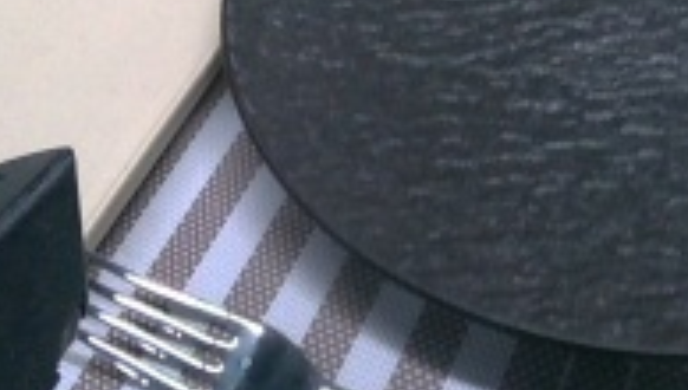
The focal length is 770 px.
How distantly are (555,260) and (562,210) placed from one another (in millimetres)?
13

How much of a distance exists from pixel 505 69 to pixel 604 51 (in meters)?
0.026

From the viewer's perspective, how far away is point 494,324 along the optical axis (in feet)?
0.526

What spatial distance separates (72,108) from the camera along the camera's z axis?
0.228 meters

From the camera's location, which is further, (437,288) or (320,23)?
(320,23)

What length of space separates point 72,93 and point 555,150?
0.142m

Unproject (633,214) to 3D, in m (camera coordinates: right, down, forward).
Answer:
(0.065, 0.004, 0.174)

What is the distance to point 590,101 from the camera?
0.630 ft

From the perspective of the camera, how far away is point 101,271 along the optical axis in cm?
19.8

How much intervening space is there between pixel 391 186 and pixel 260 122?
3.7 cm

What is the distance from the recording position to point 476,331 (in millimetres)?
181

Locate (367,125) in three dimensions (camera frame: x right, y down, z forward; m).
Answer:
(0.006, -0.017, 0.190)

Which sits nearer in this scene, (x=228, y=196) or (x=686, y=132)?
(x=686, y=132)

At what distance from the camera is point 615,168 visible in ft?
0.596

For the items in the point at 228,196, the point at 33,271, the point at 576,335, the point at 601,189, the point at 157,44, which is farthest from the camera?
the point at 157,44

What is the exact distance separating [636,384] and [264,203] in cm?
9.8

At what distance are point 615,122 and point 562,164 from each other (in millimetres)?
18

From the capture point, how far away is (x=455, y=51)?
203 mm

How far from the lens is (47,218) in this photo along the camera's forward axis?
83mm

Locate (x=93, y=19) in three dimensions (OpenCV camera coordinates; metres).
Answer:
(-0.081, -0.057, 0.245)

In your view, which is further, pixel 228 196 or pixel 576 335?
pixel 228 196

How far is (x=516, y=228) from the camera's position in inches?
6.85

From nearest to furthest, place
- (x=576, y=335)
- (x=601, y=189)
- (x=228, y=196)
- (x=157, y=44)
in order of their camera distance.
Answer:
(x=576, y=335), (x=601, y=189), (x=228, y=196), (x=157, y=44)
